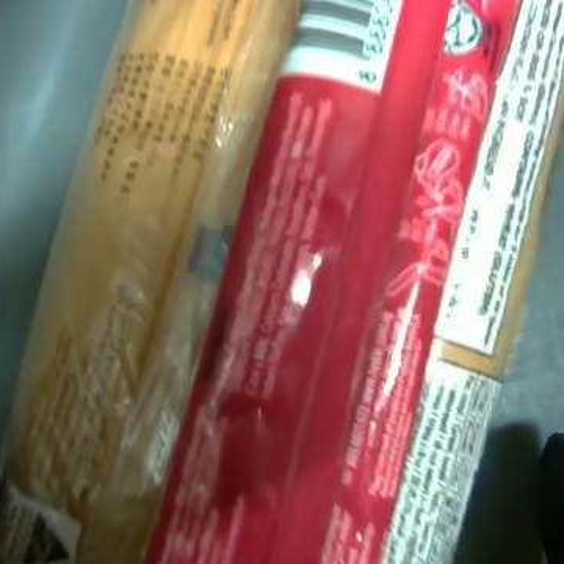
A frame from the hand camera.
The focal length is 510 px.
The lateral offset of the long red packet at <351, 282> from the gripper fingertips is 1.3 cm right.
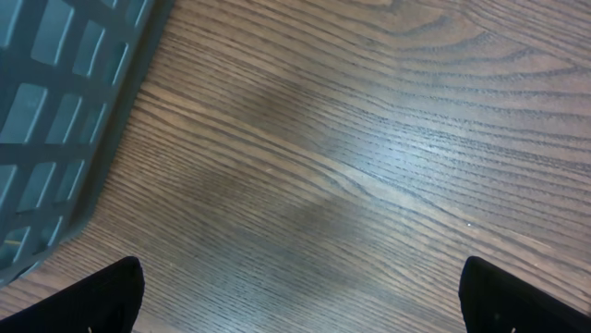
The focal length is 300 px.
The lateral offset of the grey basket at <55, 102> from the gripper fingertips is 11.1 cm left.
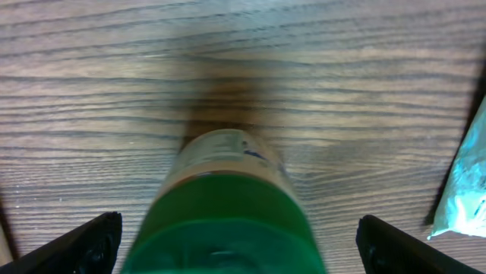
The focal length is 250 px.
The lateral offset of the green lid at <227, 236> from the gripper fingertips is 0.3 cm left.
